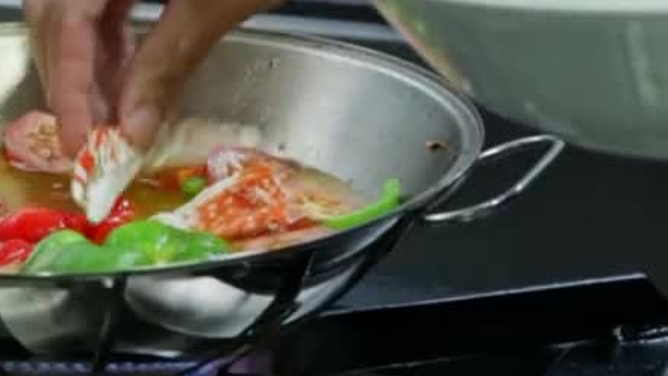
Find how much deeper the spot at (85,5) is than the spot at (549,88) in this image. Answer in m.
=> My estimate is 0.33 m.
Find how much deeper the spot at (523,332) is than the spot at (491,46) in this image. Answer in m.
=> My estimate is 0.34 m.
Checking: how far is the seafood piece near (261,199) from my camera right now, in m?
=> Close to 1.57 m.
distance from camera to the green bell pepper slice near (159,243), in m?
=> Close to 1.46 m.
